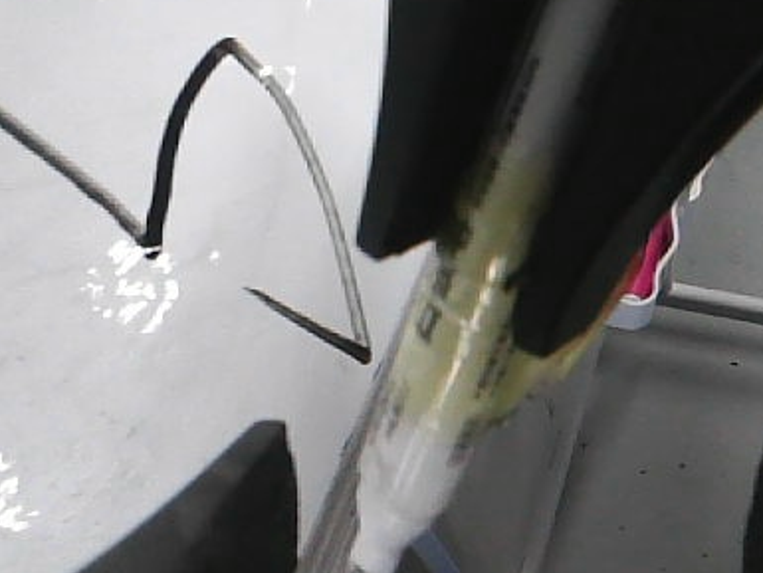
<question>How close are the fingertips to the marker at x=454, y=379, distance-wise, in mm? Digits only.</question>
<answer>20</answer>
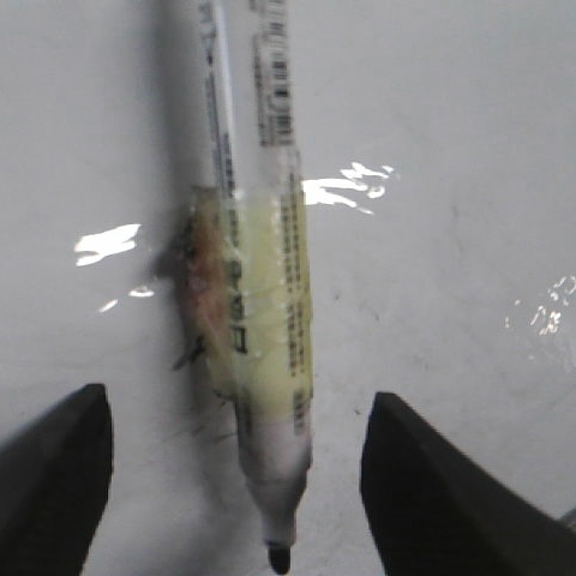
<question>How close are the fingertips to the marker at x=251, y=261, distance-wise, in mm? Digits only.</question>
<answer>35</answer>
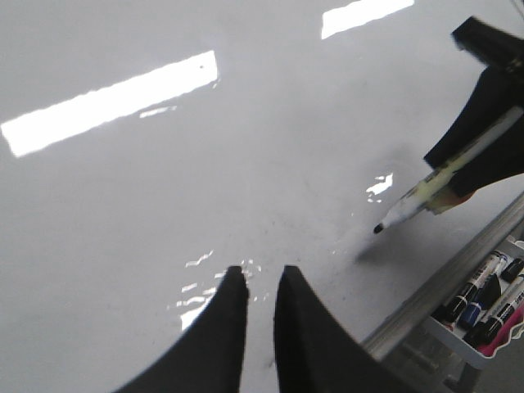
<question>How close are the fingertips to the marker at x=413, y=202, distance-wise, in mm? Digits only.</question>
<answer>185</answer>
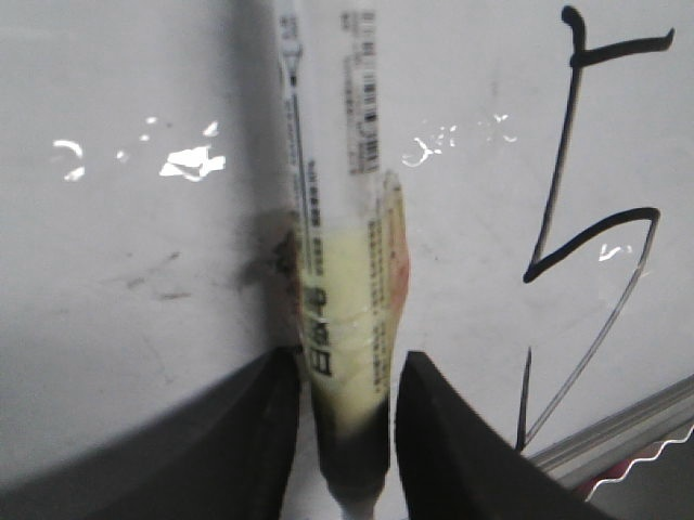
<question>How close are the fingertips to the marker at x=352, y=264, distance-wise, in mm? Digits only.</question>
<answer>36</answer>
